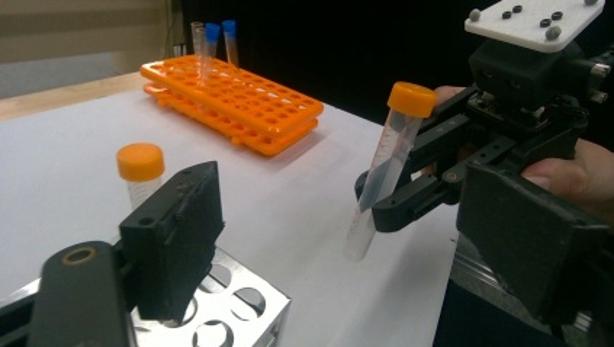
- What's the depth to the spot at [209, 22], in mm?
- About 1402 millimetres.
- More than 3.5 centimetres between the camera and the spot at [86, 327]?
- Yes.
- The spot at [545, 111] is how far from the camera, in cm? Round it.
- About 18 centimetres.
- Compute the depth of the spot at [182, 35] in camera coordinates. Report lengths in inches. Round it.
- About 68 inches.
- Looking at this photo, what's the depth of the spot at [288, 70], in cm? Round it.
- About 127 centimetres.
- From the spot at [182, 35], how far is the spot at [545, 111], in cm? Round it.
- About 190 centimetres.
